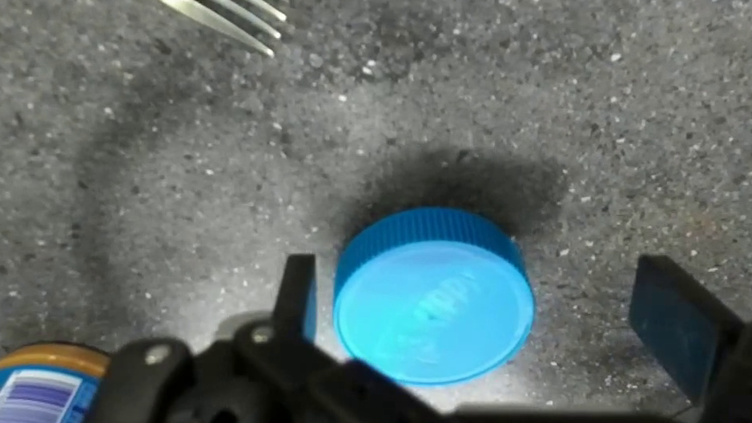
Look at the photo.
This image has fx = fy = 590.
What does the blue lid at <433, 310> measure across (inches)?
About 2.6 inches.
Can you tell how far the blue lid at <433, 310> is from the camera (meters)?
Looks like 0.196 meters.
